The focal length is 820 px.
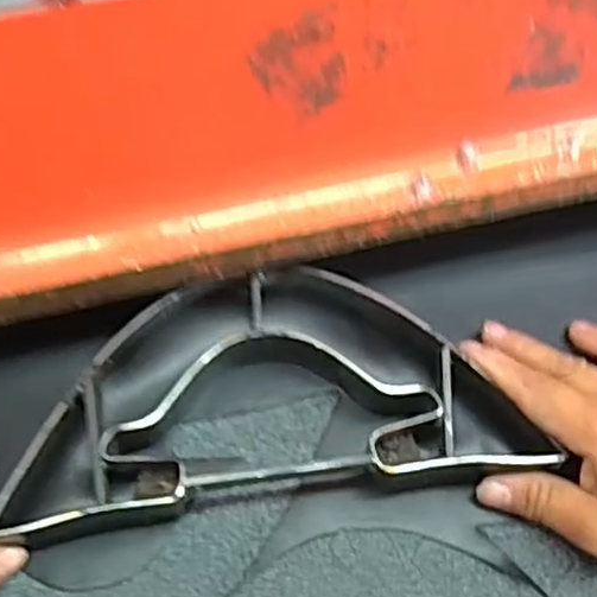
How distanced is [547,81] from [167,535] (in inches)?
10.76

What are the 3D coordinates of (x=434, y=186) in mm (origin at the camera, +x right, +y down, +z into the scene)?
(65, -52, 408)

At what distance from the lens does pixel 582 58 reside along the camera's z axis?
0.382 meters

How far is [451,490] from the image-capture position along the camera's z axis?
406 mm

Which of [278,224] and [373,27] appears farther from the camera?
[278,224]

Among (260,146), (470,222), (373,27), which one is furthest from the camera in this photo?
(470,222)

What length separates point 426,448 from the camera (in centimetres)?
40.0

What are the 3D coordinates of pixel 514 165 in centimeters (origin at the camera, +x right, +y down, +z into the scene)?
(10.4, -6.2, 41.4)

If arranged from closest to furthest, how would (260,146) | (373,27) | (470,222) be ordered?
(373,27)
(260,146)
(470,222)

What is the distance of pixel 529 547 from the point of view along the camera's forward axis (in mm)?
391

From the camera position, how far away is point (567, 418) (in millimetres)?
372

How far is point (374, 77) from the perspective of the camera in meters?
0.358

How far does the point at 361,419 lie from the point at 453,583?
9.4cm

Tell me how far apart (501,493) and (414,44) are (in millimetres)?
204

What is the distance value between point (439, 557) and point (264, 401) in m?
0.118

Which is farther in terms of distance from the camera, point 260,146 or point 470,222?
point 470,222

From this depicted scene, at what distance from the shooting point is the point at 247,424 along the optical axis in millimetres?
416

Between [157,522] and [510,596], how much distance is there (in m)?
0.174

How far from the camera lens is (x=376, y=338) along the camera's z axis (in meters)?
0.433

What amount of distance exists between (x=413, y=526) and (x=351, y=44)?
219 millimetres

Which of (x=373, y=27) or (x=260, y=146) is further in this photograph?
(x=260, y=146)

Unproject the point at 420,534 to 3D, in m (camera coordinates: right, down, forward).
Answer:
(0.060, 0.116, 0.391)

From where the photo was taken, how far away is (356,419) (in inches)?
16.54
